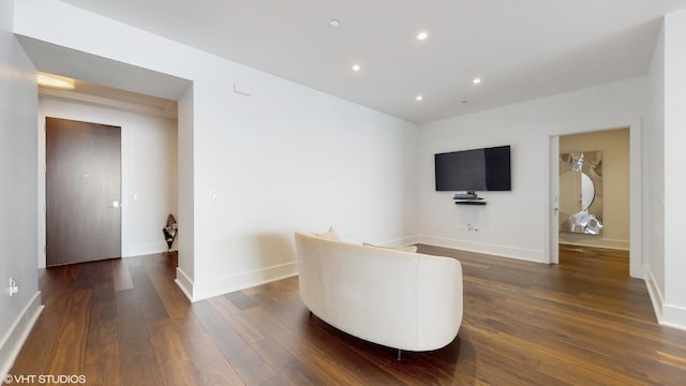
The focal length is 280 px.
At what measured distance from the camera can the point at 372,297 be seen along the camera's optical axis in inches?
76.1

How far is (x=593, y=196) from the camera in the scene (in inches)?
230

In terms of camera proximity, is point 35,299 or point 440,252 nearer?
point 35,299

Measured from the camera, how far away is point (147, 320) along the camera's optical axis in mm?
2508

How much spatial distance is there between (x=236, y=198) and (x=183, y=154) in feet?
2.74

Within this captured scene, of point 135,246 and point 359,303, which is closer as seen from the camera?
point 359,303

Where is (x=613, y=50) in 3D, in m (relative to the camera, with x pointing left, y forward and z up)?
(-2.97, 3.04, 1.56)

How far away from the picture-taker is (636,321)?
2484 mm

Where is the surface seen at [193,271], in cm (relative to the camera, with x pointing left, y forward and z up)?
(164, 305, -86)

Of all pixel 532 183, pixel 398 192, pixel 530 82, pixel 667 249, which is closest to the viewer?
pixel 667 249

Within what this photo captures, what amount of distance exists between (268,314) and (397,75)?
10.7 ft

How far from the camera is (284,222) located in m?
3.82

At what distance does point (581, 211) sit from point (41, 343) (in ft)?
27.5

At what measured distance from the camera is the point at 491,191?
16.9ft

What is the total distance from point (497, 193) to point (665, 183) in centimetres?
263

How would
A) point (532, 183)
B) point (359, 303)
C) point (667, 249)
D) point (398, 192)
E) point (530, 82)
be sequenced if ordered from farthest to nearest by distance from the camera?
point (398, 192) > point (532, 183) > point (530, 82) > point (667, 249) > point (359, 303)

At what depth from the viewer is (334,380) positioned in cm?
172

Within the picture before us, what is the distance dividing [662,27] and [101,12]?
5008 mm

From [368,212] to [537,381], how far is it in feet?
11.8

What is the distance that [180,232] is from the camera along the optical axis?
353 cm

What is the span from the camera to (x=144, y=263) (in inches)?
176

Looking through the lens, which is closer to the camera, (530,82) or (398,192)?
(530,82)

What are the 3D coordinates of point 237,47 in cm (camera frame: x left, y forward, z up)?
(114, 301, 157)
